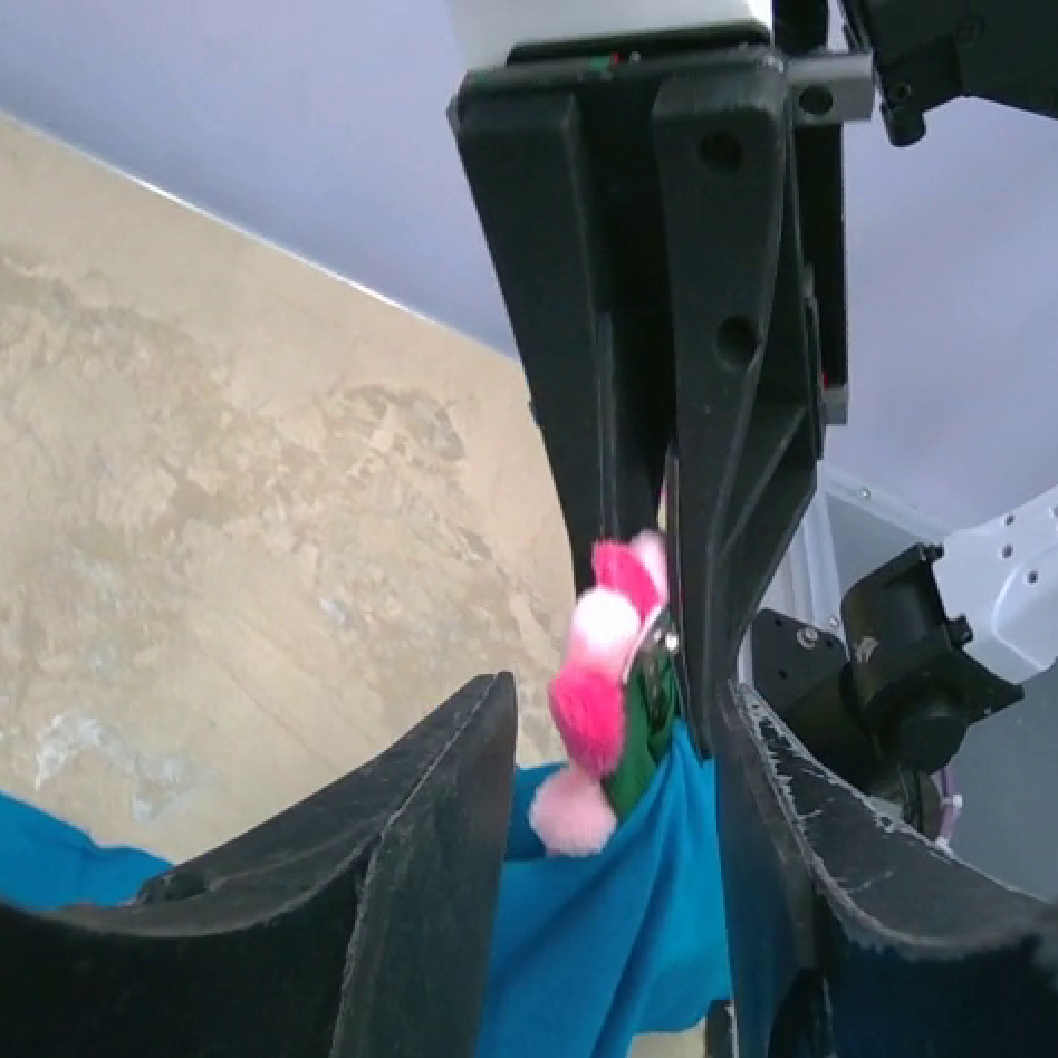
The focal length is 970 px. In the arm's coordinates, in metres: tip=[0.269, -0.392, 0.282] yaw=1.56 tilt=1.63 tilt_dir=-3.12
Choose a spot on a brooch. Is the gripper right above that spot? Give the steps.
Brooch: at (597, 684)
Going straight down, the gripper lands at: (564, 756)
Offset right in the image ≈ 0.003 m
Offset up in the image ≈ 0.011 m
Image right, in the arm's axes = (cos(yaw), sin(yaw)) = (cos(1.56), sin(1.56)) = (0.011, 1.000)
Image up, in the arm's axes = (-sin(yaw), cos(yaw)) = (-1.000, 0.011)
Move = offset right × image right + offset up × image up = 0.003 × (0.011, 1.000) + 0.011 × (-1.000, 0.011) = (-0.011, 0.003) m
New position = tip + move = (0.269, -0.392) + (-0.011, 0.003) = (0.258, -0.389) m
Distance to move = √((-0.011)² + 0.003²) = 0.011 m
Lined up (within 0.02 m)? 0.011 < 0.02, so yes
